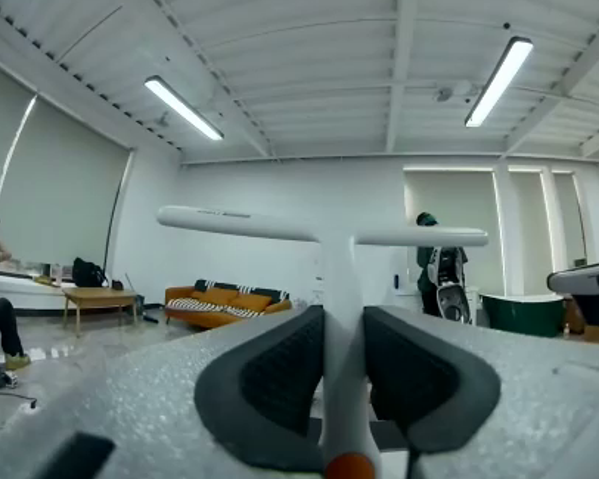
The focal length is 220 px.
Pixel x=509, y=170 has a depth from the camera of 258 cm.
The vector from pixel x=168, y=93 to pixel x=368, y=109 has a length of 221 cm.
The nearer to the camera, of pixel x=394, y=189 and pixel x=250, y=156, is pixel x=394, y=189.
Between pixel x=371, y=205 and pixel x=368, y=109, the more distant from the lens is pixel x=371, y=205.
Checking pixel x=472, y=223 against pixel x=168, y=93, the one with less depth is pixel x=168, y=93.
